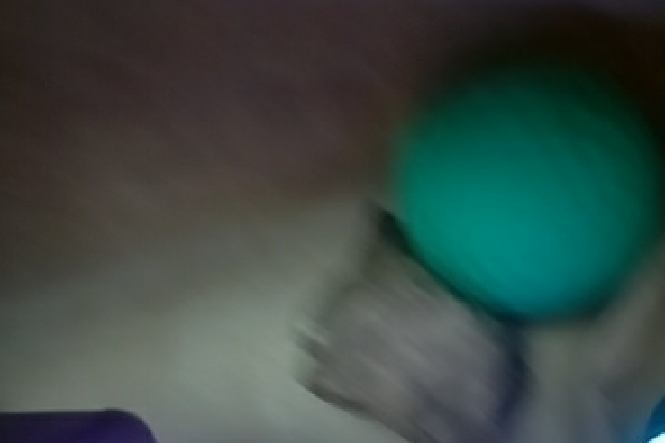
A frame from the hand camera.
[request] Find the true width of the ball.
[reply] The ball: about 40 mm.
